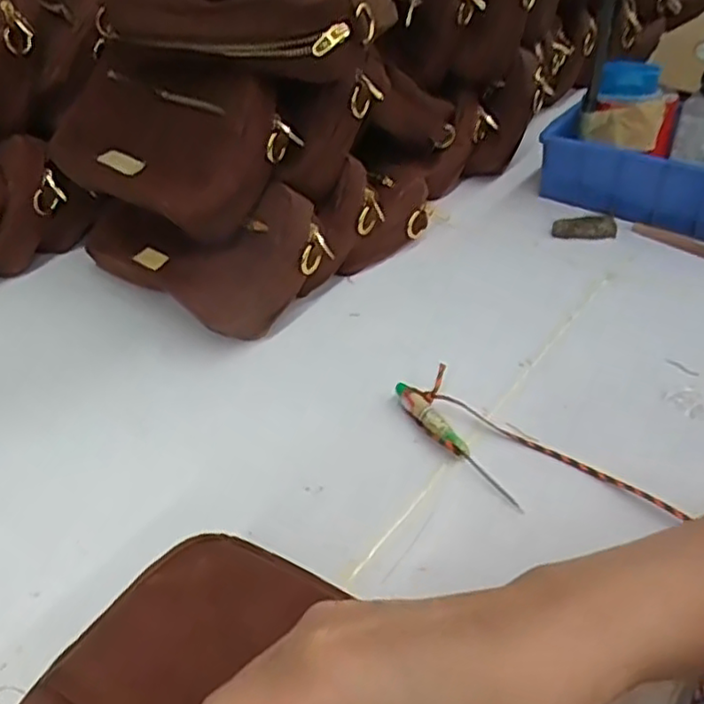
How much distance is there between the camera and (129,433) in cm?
45.3

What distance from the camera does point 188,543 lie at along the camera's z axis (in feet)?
1.049

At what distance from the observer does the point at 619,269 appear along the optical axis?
22.45 inches

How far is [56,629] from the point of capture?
1.154 feet

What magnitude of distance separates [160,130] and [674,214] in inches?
17.02

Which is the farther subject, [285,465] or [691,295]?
[691,295]

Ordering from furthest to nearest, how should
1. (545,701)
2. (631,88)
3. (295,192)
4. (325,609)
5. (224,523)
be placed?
(631,88) > (295,192) > (224,523) > (325,609) > (545,701)

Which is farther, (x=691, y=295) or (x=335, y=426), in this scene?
(x=691, y=295)

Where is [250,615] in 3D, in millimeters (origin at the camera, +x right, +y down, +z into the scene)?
(-41, 108, 286)

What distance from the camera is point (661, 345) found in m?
0.486

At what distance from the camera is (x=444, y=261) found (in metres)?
0.602

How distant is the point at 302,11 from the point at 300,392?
0.248 meters

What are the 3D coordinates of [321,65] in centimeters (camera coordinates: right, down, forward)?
(-2.0, -19.1, 46.5)

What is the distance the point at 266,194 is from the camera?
0.506 metres

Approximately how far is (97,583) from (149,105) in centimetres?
35.3

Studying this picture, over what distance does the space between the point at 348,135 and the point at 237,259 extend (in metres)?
0.126

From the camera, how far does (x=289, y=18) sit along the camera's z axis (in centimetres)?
45.3

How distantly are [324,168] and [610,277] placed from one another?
246 millimetres

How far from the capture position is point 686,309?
516 millimetres

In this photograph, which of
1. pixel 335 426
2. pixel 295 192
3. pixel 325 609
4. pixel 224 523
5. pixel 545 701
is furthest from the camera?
pixel 295 192

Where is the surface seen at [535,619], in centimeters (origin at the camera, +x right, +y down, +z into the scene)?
(5.6, 8.1, 21.2)

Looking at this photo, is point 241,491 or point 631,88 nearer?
point 241,491

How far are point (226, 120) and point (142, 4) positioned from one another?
103 millimetres
